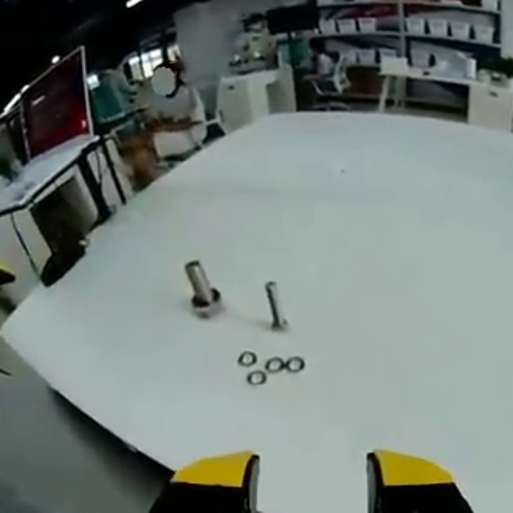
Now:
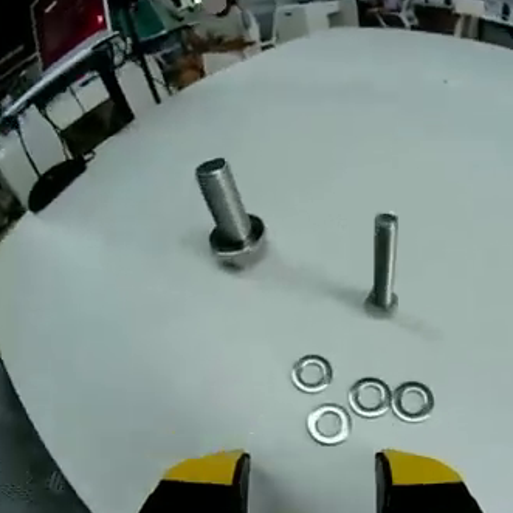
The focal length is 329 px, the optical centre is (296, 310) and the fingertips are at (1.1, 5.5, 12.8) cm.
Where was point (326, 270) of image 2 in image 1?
[254, 313]
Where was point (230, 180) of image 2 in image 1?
[201, 271]
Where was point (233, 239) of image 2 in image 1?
[204, 301]
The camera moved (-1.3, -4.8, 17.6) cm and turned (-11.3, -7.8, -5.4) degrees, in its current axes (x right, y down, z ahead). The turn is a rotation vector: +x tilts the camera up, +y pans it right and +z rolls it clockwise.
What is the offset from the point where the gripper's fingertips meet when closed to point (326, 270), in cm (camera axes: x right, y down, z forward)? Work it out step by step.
Same point in image 1: (254, 313)
Lens distortion: too large to triangulate
Depth: about 18.9 cm
Right of the camera = (x - centre x) * depth / focal length = (326 - 296) * 18.9 / 329 = 1.7 cm
Down from the camera = (y - centre y) * depth / focal length = (270 - 310) * 18.9 / 329 = -2.3 cm
From the fingertips = (right, down, depth) - fingertips = (1.7, -2.3, 18.9) - (1.1, 5.5, 12.8) = (0.6, -7.8, 6.1) cm
If I closed now, would that point be between the fingertips? no
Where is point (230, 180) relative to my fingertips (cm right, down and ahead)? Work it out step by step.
Same point in image 1: (201, 271)
Lens distortion: too large to triangulate
Depth: about 16.3 cm
Right of the camera: about -3.6 cm
Down from the camera: about -6.9 cm
From the fingertips = (right, down, depth) - fingertips = (-3.6, -6.9, 16.3) - (1.1, 5.5, 12.8) = (-4.7, -12.4, 3.5) cm
If I closed now, would that point be between the fingertips? no
